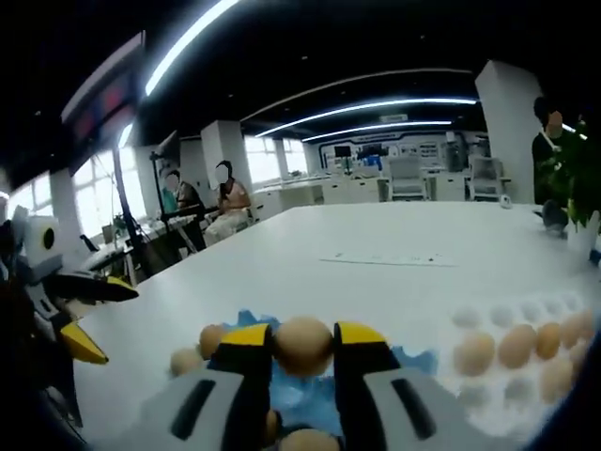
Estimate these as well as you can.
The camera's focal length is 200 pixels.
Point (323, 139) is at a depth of 585.2cm.
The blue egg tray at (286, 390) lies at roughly 13.4cm from the camera.
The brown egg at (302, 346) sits 9.4cm from the camera.
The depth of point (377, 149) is 473.0cm.
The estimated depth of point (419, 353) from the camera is 13.3cm.
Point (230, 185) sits 217.8cm from the camera.
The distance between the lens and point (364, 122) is 530.2cm.
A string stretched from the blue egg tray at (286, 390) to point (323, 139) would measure 656.2cm.
